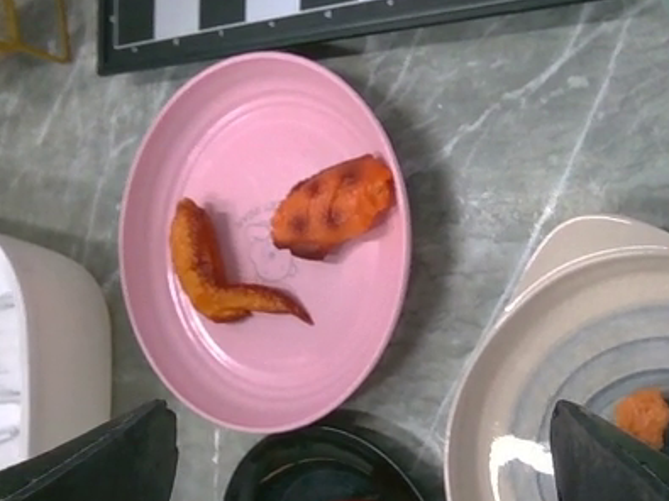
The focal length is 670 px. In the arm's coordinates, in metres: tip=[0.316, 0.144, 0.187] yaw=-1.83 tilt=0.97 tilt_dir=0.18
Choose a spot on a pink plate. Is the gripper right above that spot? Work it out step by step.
Pink plate: pixel (261, 121)
Going straight down, the gripper lands at: (576, 365)
Offset right in the picture ≈ -0.173 m
Offset up in the picture ≈ 0.129 m
Picture right, in the arm's axes = (cos(yaw), sin(yaw)) = (cos(-1.83), sin(-1.83)) = (-0.256, -0.967)
Picture up, in the arm's axes = (-sin(yaw), cos(yaw)) = (0.967, -0.256)
Move = offset right × picture right + offset up × picture up = -0.173 × (-0.256, -0.967) + 0.129 × (0.967, -0.256) = (0.169, 0.134) m
Target = tip + move = (0.316, 0.144) + (0.169, 0.134) = (0.485, 0.278) m
Distance to move = √(0.169² + 0.134²) = 0.216 m
Lined up (within 0.02 m)? 0.216 ≥ 0.02, so no
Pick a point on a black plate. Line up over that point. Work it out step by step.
Black plate: pixel (302, 471)
Going straight down, the gripper lands at: (576, 365)
Offset right in the picture ≈ -0.148 m
Offset up in the picture ≈ -0.063 m
Picture right, in the arm's axes = (cos(yaw), sin(yaw)) = (cos(-1.83), sin(-1.83)) = (-0.256, -0.967)
Picture up, in the arm's axes = (-sin(yaw), cos(yaw)) = (0.967, -0.256)
Move = offset right × picture right + offset up × picture up = -0.148 × (-0.256, -0.967) + (-0.063) × (0.967, -0.256) = (-0.023, 0.159) m
Target = tip + move = (0.316, 0.144) + (-0.023, 0.159) = (0.293, 0.303) m
Distance to move = √((-0.023)² + 0.159²) = 0.161 m
Lined up to begin with (within 0.02 m)? 0.161 ≥ 0.02, so no
